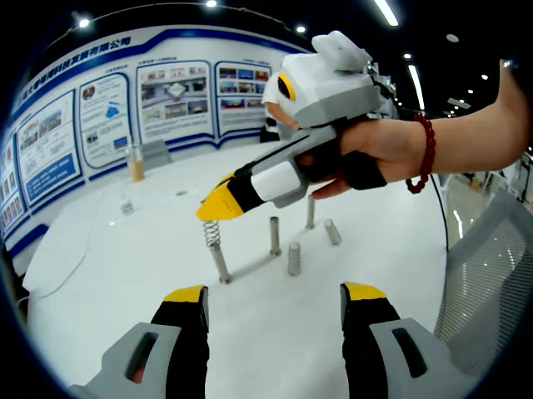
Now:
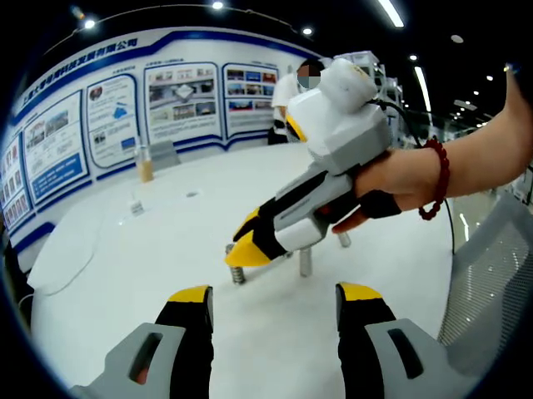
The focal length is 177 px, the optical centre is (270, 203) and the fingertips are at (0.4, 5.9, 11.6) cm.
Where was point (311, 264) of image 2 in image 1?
[301, 261]
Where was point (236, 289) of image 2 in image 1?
[226, 287]
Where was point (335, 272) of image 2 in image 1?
[326, 269]
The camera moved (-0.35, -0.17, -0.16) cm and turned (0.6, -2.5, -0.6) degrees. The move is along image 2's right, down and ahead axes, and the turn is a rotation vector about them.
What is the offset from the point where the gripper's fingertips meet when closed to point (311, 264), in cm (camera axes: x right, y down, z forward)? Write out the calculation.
In image 1: (301, 261)
Lens distortion: small
Without the rotation = (301, 261) rotated by (-0.6, 2.5, 0.6) degrees = (309, 264)
Disparity in x = 309 - 311 = -2 px, too small to triangulate
Depth by eye ~ 22.5 cm
Right of the camera ~ 5.5 cm
Down from the camera ~ 8.1 cm
From the fingertips = (right, down, depth) - fingertips = (5.5, 8.1, 22.5) - (0.4, 5.9, 11.6) = (5.1, 2.2, 10.9) cm
Between the fingers? no
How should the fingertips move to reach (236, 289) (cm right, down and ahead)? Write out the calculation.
In image 1: (226, 287)
Lens distortion: small
Without the rotation = (226, 287) rotated by (-0.6, 2.5, 0.6) degrees = (233, 288)
Disparity in x = 233 - 236 = -3 px, too small to triangulate
Depth by eye ~ 19.5 cm
Right of the camera ~ -4.1 cm
Down from the camera ~ 10.5 cm
From the fingertips = (right, down, depth) - fingertips = (-4.1, 10.5, 19.5) - (0.4, 5.9, 11.6) = (-4.5, 4.6, 7.9) cm
Between the fingers? no
